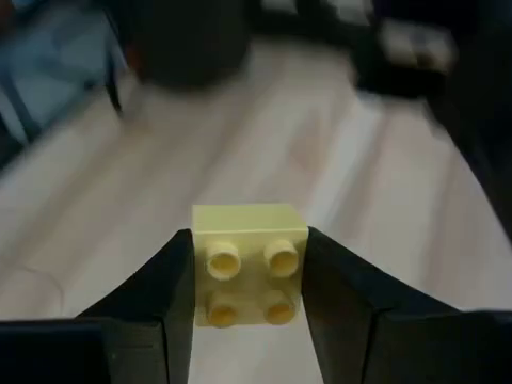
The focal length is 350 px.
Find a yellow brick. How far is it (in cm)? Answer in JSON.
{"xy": [250, 238], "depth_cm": 9.3}
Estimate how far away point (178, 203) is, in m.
0.306
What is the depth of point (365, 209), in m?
0.286
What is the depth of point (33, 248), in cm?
29.0
